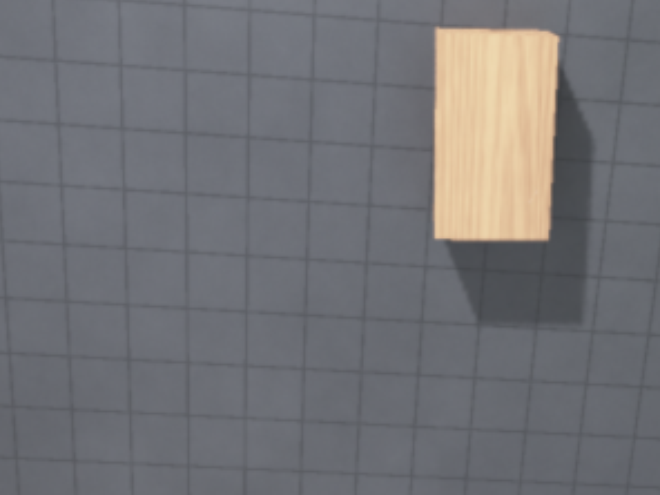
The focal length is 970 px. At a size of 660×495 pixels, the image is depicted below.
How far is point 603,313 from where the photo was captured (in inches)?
13.81

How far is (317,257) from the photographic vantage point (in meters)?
0.355

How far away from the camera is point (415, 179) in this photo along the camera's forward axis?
0.344m

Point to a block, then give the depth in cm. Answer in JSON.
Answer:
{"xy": [493, 132], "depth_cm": 30.6}

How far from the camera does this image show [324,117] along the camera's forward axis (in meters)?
0.342

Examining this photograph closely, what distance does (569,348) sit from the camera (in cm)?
35.6

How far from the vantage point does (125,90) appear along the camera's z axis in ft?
1.135

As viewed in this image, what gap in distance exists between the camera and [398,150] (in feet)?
1.123

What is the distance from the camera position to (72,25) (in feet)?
1.122
